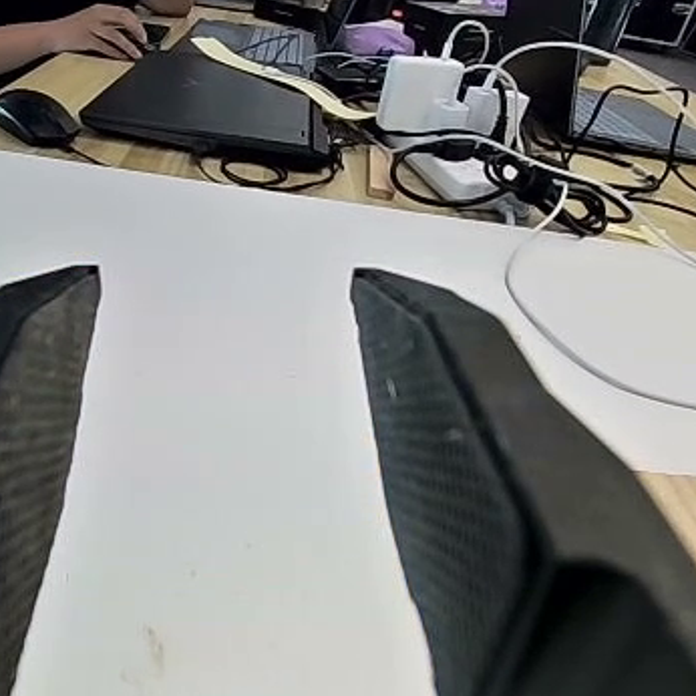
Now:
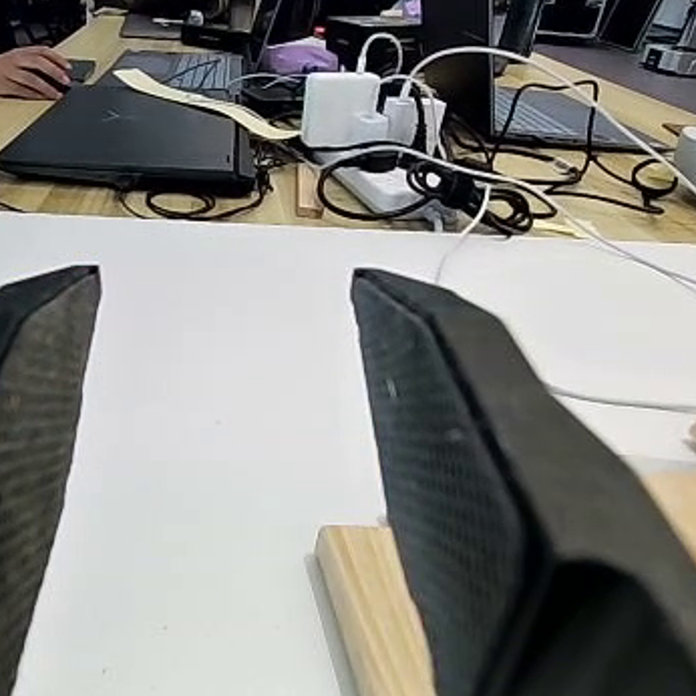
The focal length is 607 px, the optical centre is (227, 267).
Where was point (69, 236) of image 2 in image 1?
[145, 195]
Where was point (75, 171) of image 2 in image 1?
[154, 132]
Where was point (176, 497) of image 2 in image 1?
[253, 439]
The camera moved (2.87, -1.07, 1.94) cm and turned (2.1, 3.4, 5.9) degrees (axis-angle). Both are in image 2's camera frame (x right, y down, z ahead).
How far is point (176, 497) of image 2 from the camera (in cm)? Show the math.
In image 1: (253, 439)
Lens distortion: small
With the camera's turn undone = (253, 439) rotated by (-2.1, -3.4, -5.9) degrees = (236, 461)
Shift in x = 236 − 176 = 60 px
Pixels from centre = 236 − 227 = 9 px
Depth = (focal length × move right − pixels from centre × move ahead) ÷ shift = (607 × 2.87 − 9 × 1.94) ÷ 60 = (1742.09 − 17.46) ÷ 60 = 1724.63 ÷ 60 = 28.7 cm
